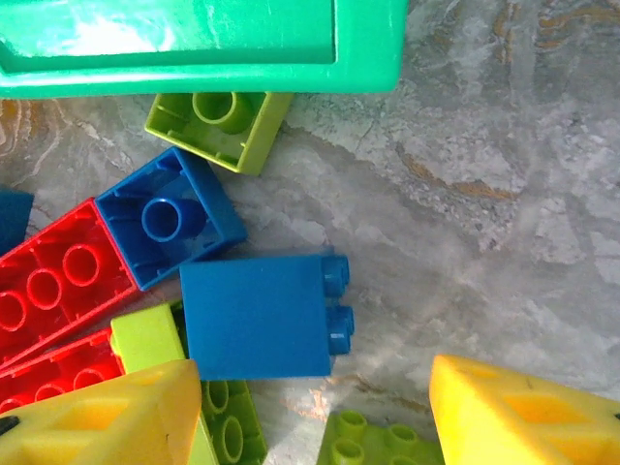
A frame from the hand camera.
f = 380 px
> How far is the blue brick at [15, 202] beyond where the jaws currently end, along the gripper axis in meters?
I'd say 0.061 m.
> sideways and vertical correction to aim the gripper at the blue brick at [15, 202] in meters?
Move 0.110 m left and 0.023 m up.
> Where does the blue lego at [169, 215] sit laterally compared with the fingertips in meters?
Roughly 0.045 m left.
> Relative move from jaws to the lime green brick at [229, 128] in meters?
0.025 m left, 0.052 m up and 0.045 m forward, gripper frame.
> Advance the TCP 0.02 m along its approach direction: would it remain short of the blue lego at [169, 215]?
yes
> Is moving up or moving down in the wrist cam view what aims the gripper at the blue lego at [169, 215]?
Shift up, then it points at the blue lego at [169, 215].
